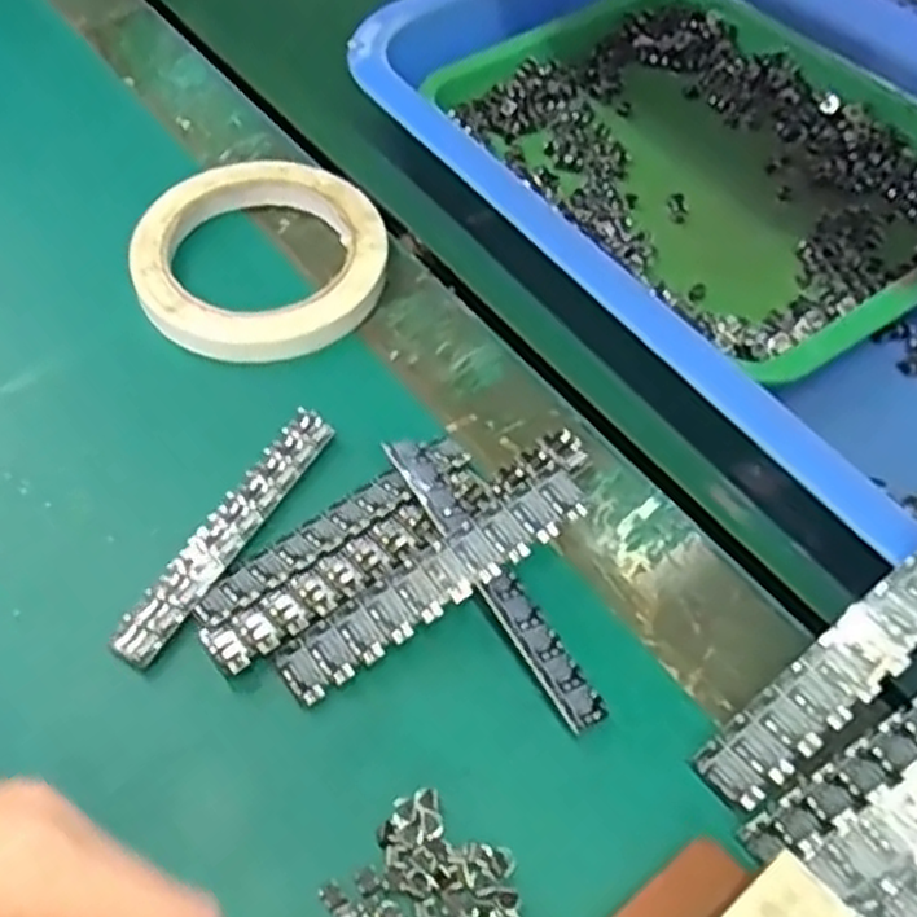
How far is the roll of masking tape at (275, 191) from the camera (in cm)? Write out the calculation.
Edge pixels: (128, 258), (388, 258)
Real span ≈ 10.8 cm
Apparent span = 388 − 128 = 260 px
Focal length ≈ 970 px
Depth = focal length × real span ÷ apparent span = 970 × 10.8 ÷ 260 = 40.3 cm
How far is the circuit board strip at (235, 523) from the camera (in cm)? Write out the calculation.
Edge pixels: (320, 415), (121, 659)
Real span ≈ 10.8 cm
Apparent span = √((320 − 121)² + (659 − 415)²) = 315 px
Depth = focal length × real span ÷ apparent span = 970 × 10.8 ÷ 315 = 33.3 cm
